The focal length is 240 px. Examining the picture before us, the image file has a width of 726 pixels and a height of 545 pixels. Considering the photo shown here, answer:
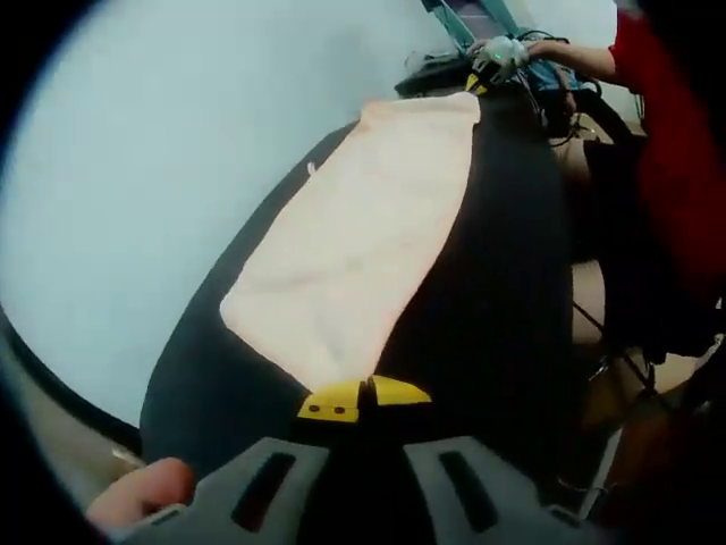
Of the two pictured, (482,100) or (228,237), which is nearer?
(482,100)

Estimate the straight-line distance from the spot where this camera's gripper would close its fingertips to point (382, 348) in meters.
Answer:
0.034

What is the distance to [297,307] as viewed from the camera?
8.74 inches

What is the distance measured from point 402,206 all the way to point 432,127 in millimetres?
211

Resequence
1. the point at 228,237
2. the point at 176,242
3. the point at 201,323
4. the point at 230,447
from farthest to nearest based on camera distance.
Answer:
the point at 228,237 → the point at 176,242 → the point at 201,323 → the point at 230,447

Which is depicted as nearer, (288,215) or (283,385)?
(283,385)

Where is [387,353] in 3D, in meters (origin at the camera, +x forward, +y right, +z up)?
(0.154, 0.012, -0.052)

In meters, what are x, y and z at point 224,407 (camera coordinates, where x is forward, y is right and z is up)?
(0.204, -0.164, -0.149)

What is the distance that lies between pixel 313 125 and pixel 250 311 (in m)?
0.763

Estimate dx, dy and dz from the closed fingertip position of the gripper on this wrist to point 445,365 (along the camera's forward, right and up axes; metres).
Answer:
(0.008, 0.048, -0.004)

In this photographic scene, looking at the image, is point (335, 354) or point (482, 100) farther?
point (482, 100)

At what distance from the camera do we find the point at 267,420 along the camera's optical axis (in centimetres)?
17.1

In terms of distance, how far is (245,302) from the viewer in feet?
0.901

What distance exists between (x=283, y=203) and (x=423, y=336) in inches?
17.66

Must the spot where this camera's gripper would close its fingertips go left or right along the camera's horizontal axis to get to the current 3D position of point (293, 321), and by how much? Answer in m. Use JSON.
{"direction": "left", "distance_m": 0.068}

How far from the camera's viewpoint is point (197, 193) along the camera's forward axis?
484 millimetres

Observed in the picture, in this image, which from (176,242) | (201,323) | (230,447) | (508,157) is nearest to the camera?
(230,447)

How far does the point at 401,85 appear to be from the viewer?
1.111m

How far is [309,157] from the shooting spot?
0.683 m

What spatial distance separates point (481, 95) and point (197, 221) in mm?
763

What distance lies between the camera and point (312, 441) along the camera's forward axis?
0.062m

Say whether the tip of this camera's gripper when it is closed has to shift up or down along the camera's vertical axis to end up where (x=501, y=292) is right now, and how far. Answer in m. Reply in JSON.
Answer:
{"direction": "up", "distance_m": 0.039}

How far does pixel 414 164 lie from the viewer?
0.286 meters

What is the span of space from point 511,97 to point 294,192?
52.6cm

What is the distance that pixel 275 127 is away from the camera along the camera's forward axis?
62.6 centimetres

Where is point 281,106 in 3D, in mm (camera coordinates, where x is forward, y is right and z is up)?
(623, -293, 565)

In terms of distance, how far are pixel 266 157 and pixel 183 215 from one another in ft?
1.013
